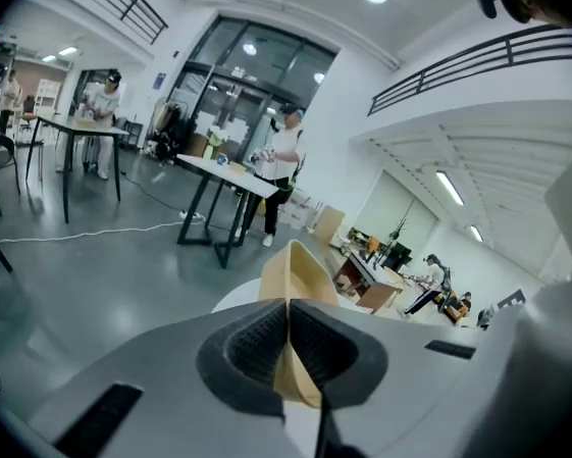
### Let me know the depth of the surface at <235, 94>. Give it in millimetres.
Approximately 2759 millimetres.

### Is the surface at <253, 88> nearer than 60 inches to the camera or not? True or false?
False

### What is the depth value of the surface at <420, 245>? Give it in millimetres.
I'd say 4422 millimetres.

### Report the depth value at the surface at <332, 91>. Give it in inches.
I'd estimate 105 inches.

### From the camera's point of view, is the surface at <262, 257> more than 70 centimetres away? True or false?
True

